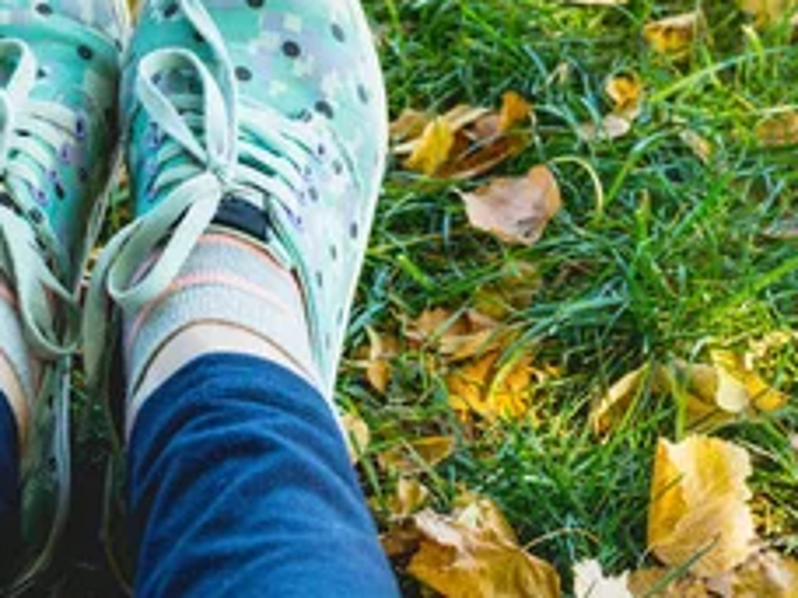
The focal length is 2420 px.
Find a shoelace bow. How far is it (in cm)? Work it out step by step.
Location: (197, 162)
Opposite edges: (141, 309), (225, 40)
Size in the image = √((225 − 141)² + (309 − 40)²) = 282 px
Physical size ≈ 9.6 cm
Depth = focal length × physical size / size in the image = 2420 × 9.6 / 282 = 82.4 cm
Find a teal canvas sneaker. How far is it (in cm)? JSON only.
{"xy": [12, 148], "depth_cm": 83.4}
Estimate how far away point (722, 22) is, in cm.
94.6
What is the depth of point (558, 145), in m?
0.91
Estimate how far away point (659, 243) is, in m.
0.86
